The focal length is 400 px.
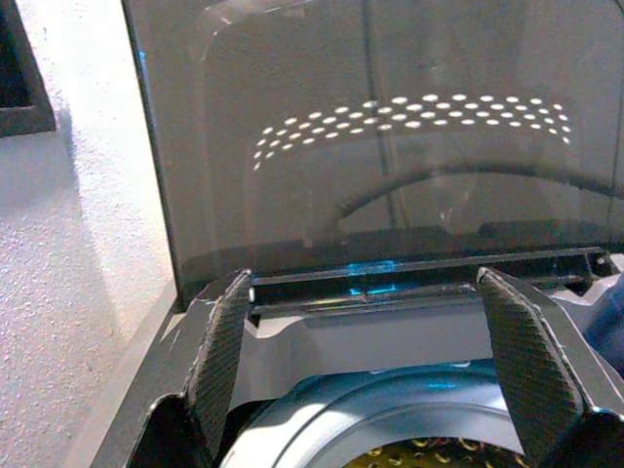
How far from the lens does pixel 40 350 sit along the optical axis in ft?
1.13

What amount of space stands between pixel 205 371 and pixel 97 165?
46.0 cm

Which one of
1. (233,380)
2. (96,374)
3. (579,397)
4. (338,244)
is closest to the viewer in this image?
(579,397)

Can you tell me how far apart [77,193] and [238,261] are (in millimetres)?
216

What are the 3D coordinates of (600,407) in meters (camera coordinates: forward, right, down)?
(0.066, 0.048, 0.029)

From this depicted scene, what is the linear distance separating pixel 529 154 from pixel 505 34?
0.10 metres

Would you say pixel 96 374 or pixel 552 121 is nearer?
pixel 552 121

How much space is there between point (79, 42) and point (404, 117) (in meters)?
0.36

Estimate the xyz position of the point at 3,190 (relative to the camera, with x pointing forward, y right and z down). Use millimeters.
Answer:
(336, -266, -35)

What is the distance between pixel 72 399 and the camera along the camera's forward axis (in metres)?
0.38

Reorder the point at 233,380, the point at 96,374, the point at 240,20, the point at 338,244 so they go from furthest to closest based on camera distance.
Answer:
the point at 96,374
the point at 338,244
the point at 240,20
the point at 233,380

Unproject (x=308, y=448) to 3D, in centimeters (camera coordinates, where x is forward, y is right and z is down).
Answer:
(37.2, -0.6, 20.6)

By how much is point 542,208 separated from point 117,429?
372mm

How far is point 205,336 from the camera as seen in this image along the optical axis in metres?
0.08

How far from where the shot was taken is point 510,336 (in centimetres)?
9.2

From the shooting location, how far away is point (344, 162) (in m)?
0.33

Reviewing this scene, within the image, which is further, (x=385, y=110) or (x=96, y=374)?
(x=96, y=374)

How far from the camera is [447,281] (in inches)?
14.17

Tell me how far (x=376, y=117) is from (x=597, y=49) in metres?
0.17

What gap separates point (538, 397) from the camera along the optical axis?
78mm

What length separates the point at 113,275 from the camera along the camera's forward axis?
0.47 m

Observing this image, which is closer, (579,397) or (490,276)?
(579,397)

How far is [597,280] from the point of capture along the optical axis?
0.34 metres
